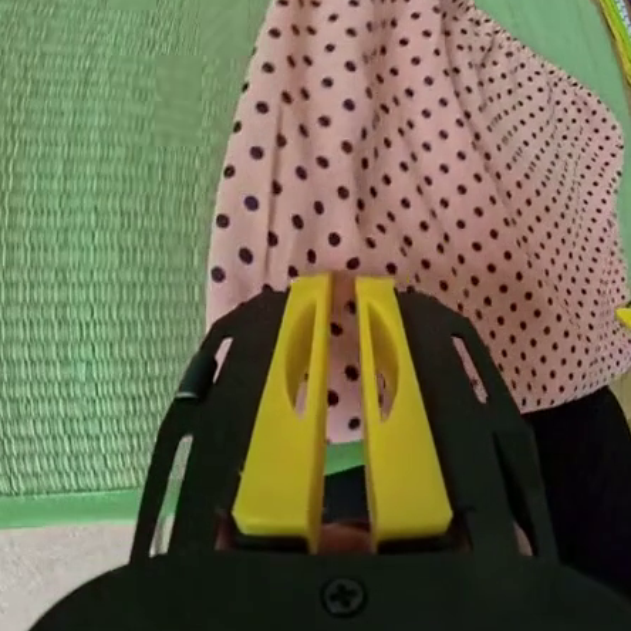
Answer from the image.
Query: Less than 30 cm from the camera: is that where point (12, 131) is?
[A] No
[B] Yes
Result: [B]
Query: Report the depth value at point (127, 472).
[A] 29.5 cm
[B] 5.0 cm
[C] 16.3 cm
[D] 9.0 cm
Result: [C]
Query: What distance separates point (384, 139) from the camera?
[A] 12.2 cm
[B] 23.8 cm
[C] 6.3 cm
[D] 46.2 cm
Result: [B]
Query: What's the z-distance of point (111, 219) from the camera?
[A] 8.6 cm
[B] 16.7 cm
[C] 2.3 cm
[D] 4.4 cm
Result: [B]
Query: Depth estimate for point (121, 456), please.
[A] 30.9 cm
[B] 16.3 cm
Result: [B]
Query: What distance separates point (60, 243) from the camera?
[A] 34.1 cm
[B] 15.6 cm
[C] 50.4 cm
[D] 23.1 cm
Result: [B]
Query: Camera-to-point (100, 199) range?
[A] 7.8 cm
[B] 16.5 cm
[C] 3.7 cm
[D] 34.8 cm
Result: [B]
